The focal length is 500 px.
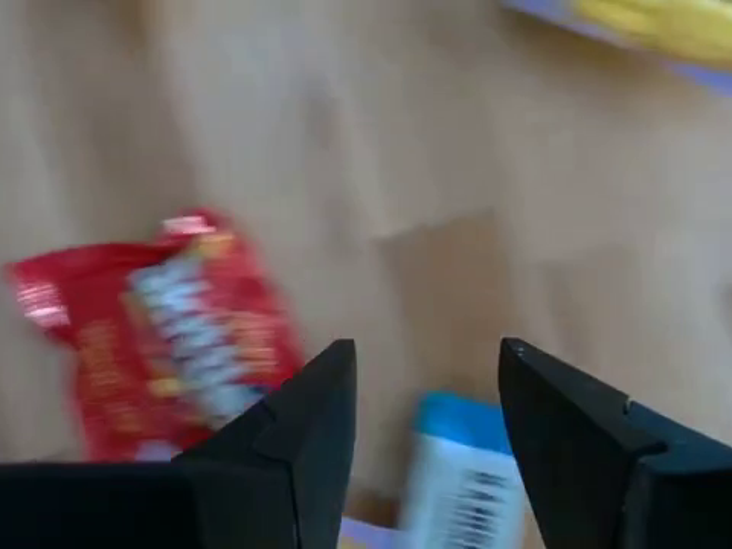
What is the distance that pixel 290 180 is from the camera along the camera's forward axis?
149mm

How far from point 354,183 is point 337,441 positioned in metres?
0.085

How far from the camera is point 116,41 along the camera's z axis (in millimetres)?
157

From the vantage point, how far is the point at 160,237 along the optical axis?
0.498 ft

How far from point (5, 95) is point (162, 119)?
5.2cm

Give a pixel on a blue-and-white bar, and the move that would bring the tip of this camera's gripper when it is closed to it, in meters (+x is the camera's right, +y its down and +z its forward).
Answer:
(462, 481), offset (0.010, 0.037, 0.022)

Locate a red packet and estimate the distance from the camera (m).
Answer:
(151, 343), 0.138 m

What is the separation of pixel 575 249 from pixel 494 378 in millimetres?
44

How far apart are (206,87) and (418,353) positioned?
10.3 cm

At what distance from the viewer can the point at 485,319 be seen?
142mm

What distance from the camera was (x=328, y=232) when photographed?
0.148m

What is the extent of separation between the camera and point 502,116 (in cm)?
14.5

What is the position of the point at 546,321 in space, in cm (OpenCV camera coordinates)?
(5.2, 1.3, 14.0)

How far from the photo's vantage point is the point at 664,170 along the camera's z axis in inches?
5.50

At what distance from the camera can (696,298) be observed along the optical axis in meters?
0.137

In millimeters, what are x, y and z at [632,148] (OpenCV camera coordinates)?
(78, -37, 141)
